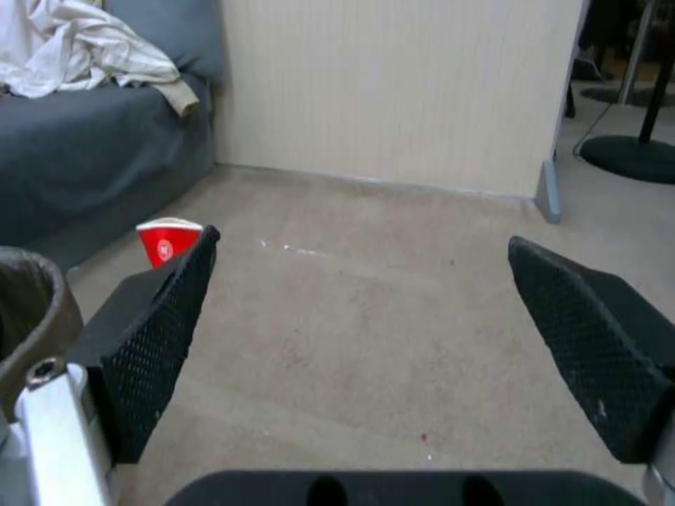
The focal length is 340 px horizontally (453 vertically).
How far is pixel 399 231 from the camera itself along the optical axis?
0.991m

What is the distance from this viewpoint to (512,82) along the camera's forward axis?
1.035 meters

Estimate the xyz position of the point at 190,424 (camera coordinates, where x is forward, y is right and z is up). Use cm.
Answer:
(53.9, -23.3, -20.3)

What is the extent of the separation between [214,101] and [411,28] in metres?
0.735

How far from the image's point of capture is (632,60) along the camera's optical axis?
83.49 inches

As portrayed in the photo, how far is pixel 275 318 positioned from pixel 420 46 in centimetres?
77.8

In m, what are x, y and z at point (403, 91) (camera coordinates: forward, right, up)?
(1.120, 0.211, 0.396)

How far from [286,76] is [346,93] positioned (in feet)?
0.715

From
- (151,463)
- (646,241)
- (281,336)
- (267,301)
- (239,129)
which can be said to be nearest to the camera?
(151,463)

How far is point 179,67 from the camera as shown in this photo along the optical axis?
43.58 inches

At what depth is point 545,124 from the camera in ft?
3.455

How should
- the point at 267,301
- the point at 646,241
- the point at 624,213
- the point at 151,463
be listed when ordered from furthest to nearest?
the point at 624,213 > the point at 646,241 > the point at 267,301 > the point at 151,463

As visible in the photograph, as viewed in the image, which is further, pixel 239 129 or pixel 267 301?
pixel 239 129

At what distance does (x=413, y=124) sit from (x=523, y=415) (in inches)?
31.39

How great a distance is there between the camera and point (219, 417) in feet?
1.802

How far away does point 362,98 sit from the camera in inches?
45.57

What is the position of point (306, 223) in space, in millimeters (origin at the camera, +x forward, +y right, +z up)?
(1028, -96, 67)

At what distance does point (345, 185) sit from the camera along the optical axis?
48.41 inches

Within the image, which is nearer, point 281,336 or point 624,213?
point 281,336

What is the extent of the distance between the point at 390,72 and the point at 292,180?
1.449 feet

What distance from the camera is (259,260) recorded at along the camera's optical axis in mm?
883

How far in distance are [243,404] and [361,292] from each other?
1.071ft

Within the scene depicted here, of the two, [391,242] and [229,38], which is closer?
[391,242]
